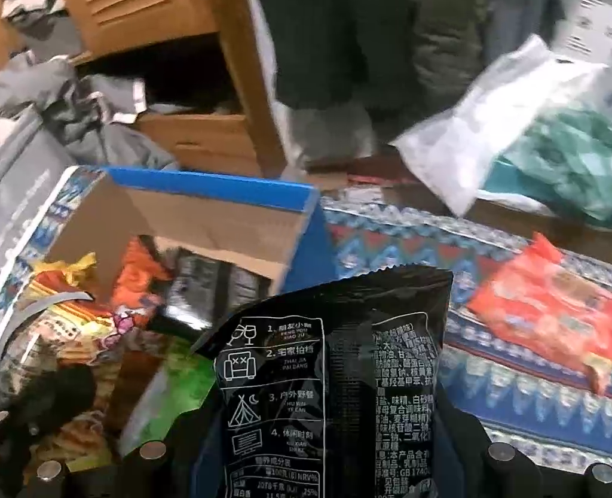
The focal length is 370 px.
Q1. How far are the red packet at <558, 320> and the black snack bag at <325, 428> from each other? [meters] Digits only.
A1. 0.242

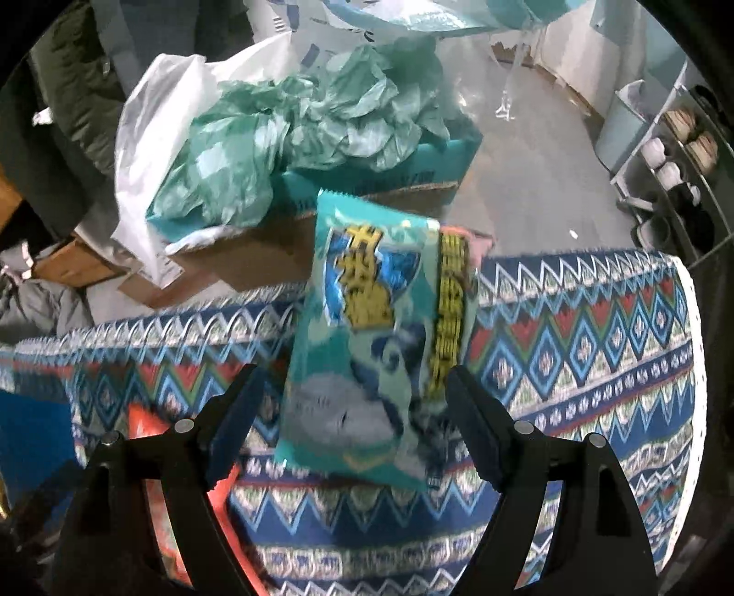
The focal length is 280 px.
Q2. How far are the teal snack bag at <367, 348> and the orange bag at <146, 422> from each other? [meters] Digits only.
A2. 0.147

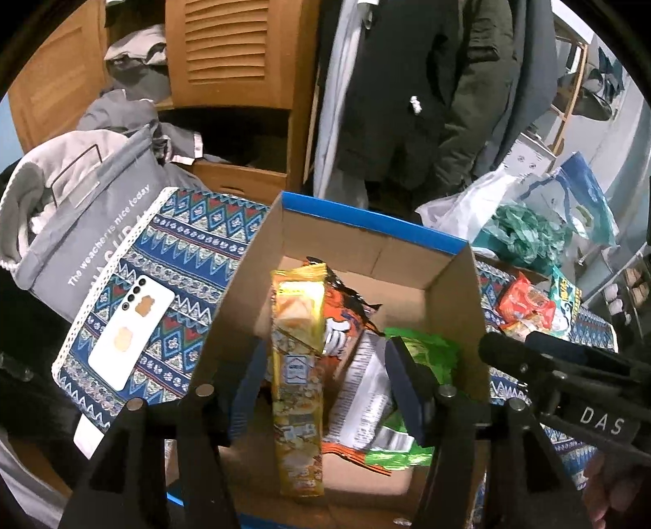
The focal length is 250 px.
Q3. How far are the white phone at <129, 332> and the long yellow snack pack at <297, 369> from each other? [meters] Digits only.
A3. 0.246

